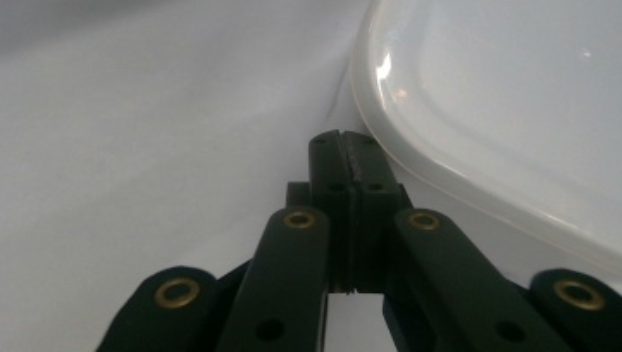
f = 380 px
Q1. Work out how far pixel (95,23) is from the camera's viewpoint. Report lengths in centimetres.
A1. It's about 14.2 centimetres away.

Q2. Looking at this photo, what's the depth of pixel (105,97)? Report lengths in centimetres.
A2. It's about 13.5 centimetres away.

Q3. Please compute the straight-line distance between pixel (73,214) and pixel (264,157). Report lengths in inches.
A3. Close to 2.6 inches.

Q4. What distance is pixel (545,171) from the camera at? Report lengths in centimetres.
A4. I'd estimate 17.3 centimetres.

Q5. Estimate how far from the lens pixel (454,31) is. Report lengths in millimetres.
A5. It's 184 millimetres away.

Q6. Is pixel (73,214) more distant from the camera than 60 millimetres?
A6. yep

